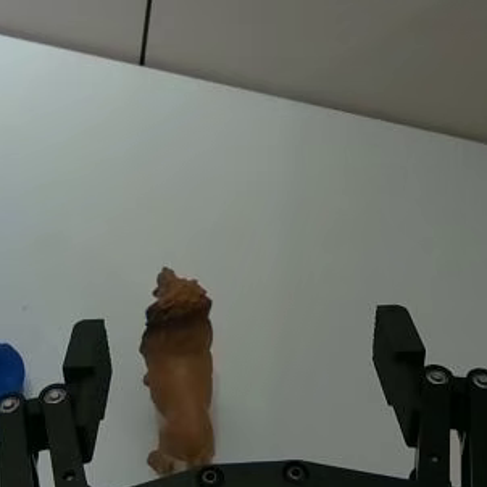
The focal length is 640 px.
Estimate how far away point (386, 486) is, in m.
0.11
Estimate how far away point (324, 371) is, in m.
0.36
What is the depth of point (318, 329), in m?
0.38
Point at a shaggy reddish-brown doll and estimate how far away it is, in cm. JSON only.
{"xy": [178, 336], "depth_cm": 28.4}
